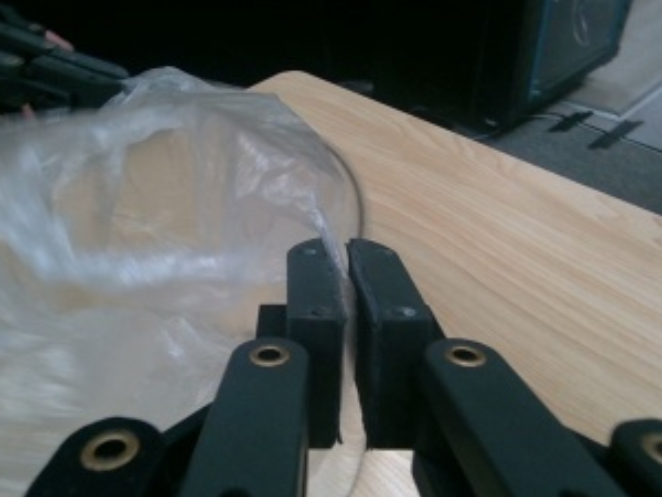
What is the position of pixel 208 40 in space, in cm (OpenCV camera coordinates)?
(-29.5, -49.9, 113.4)

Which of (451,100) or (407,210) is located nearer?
(407,210)

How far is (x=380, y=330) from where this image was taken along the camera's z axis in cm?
7.9

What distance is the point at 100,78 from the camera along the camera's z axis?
0.214 metres

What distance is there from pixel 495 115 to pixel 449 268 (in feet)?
4.190

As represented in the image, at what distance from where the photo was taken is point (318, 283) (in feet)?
0.296

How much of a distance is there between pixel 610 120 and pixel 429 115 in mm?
564

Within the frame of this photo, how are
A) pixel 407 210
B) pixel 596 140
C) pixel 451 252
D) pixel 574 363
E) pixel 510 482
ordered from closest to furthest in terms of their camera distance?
1. pixel 510 482
2. pixel 574 363
3. pixel 451 252
4. pixel 407 210
5. pixel 596 140

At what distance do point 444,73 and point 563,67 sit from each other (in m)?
0.412

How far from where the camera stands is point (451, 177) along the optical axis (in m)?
0.418

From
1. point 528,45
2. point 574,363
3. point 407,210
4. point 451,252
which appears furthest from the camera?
point 528,45

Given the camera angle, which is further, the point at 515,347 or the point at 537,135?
the point at 537,135

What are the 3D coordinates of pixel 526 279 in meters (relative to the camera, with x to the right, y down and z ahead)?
(0.130, 0.021, 0.330)

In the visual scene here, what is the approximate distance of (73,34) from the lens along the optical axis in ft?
2.999

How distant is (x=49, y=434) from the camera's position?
0.249 m

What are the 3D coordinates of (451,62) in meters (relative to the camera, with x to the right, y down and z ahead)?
(0.347, -0.540, 1.419)

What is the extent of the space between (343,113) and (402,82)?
3.641ft

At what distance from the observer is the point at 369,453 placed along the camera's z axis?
25.6 cm

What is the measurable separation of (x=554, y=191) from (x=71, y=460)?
402 millimetres

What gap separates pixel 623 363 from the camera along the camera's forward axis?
0.279m

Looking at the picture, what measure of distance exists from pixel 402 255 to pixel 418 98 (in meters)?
1.308

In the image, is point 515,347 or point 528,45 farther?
point 528,45

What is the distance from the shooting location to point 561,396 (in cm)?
26.9
